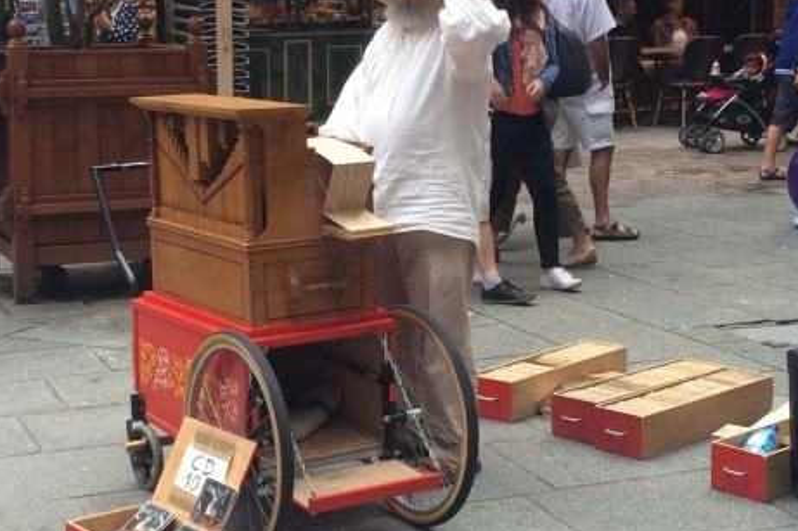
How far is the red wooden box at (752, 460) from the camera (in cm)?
509.0
